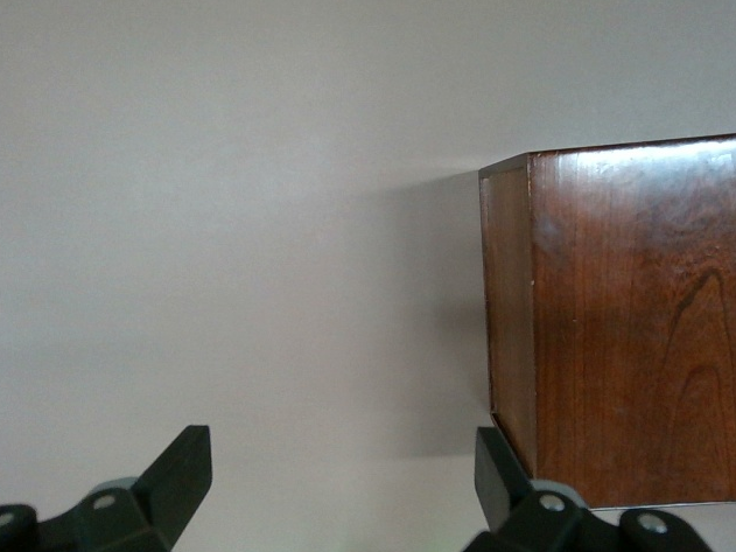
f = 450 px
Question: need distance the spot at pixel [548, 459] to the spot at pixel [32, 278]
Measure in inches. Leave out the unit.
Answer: 27.8

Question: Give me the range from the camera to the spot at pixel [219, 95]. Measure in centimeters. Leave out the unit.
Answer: 59.3

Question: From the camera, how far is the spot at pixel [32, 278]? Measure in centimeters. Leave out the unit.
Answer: 64.0

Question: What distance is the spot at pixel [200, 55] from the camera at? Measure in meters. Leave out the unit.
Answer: 0.586

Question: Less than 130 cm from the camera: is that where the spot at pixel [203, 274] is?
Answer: yes

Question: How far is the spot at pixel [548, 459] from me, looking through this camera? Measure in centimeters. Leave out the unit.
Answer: 42.6

